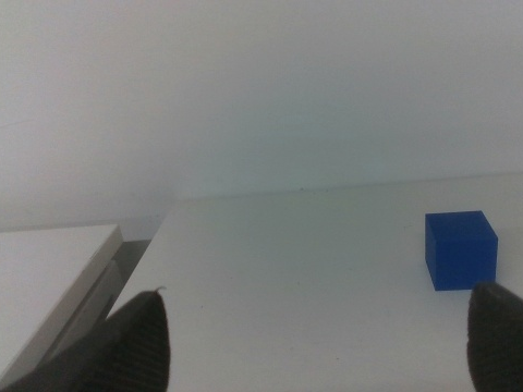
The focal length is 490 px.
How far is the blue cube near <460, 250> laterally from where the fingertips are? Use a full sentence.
To be in line with the blue cube near <460, 250>, the fingertips should slide 12.5 centimetres to the right.

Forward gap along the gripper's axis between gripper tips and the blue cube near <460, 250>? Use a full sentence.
The remaining forward travel before the fingers are even with the blue cube near <460, 250> is 25.7 centimetres.

